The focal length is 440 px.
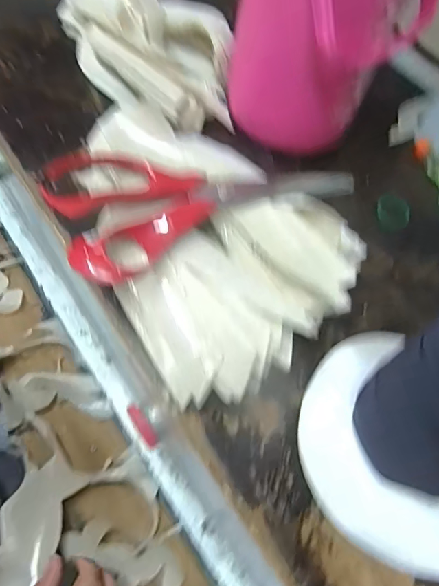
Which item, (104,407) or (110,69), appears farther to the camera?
(104,407)

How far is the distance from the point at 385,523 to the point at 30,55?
0.479 meters

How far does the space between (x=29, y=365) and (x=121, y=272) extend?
0.425 m

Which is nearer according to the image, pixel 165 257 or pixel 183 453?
pixel 165 257

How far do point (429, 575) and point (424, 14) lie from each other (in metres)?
0.381

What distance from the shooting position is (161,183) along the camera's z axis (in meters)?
0.276

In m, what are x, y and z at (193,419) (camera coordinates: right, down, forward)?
(-0.016, 0.075, 0.264)

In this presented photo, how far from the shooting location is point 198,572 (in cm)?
49.3

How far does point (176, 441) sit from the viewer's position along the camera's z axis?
1.490 feet

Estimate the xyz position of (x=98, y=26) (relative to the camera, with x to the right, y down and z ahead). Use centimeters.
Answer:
(-10.7, -23.5, 39.2)

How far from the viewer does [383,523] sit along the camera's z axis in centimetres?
24.4

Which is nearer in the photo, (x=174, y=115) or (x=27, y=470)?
(x=174, y=115)

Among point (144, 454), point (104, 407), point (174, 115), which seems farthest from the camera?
point (104, 407)

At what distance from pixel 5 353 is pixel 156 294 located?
407 mm

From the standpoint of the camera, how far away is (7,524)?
1.549 feet

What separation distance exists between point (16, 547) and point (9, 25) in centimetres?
53.3

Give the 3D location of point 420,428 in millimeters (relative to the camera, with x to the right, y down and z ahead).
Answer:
(95, 64, 210)

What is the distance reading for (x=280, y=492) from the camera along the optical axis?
9.79 inches

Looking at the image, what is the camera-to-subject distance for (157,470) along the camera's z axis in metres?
0.449

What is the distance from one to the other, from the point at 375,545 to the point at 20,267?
0.597m

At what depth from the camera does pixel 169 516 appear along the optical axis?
20.26 inches

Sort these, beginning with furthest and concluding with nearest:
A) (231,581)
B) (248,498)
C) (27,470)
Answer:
(27,470), (231,581), (248,498)

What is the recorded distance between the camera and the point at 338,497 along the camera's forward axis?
0.823ft
